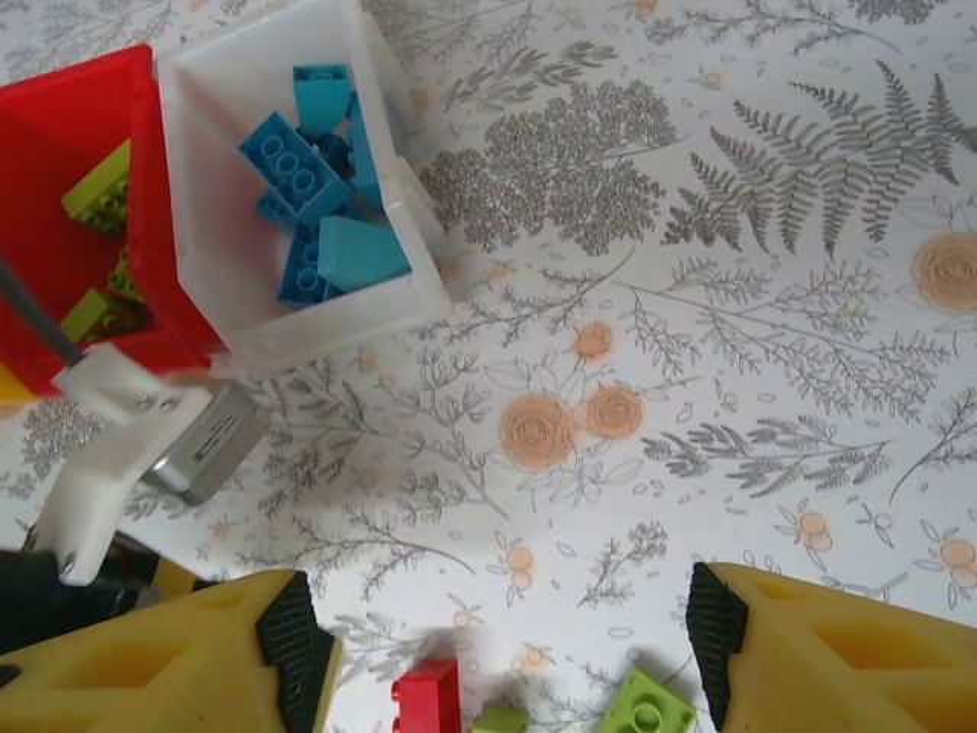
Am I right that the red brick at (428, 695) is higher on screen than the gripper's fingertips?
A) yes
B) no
B
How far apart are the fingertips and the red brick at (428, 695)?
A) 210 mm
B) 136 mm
A
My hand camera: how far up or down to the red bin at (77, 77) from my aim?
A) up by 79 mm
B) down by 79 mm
A
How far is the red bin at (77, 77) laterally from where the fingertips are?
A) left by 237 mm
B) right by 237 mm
A
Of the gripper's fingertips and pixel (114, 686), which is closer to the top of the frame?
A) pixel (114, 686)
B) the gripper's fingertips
B
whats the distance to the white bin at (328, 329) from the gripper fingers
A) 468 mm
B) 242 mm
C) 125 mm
B
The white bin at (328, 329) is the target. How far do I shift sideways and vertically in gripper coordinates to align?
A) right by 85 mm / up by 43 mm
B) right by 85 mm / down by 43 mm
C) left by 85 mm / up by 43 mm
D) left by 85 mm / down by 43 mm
D
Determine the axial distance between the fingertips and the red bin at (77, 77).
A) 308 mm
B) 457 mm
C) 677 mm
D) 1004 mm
A
